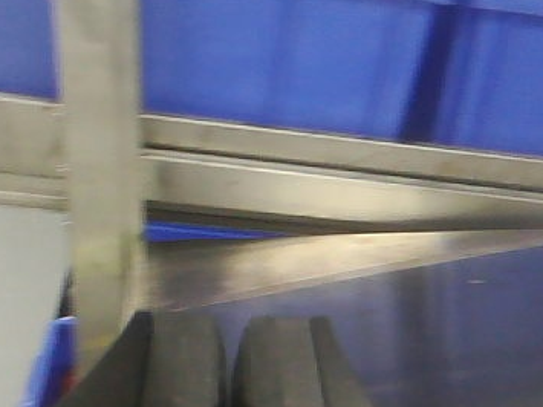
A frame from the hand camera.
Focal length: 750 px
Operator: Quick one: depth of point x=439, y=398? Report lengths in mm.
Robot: ~404 mm
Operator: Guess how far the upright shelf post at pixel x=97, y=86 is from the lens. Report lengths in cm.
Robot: ~59.7 cm
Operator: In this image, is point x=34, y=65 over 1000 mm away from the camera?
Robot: No
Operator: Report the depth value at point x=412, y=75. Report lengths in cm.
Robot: ~72.9 cm
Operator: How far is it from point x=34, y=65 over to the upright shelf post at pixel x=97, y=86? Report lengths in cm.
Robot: ~10.4 cm
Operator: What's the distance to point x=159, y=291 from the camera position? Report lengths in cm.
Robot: ~54.5 cm
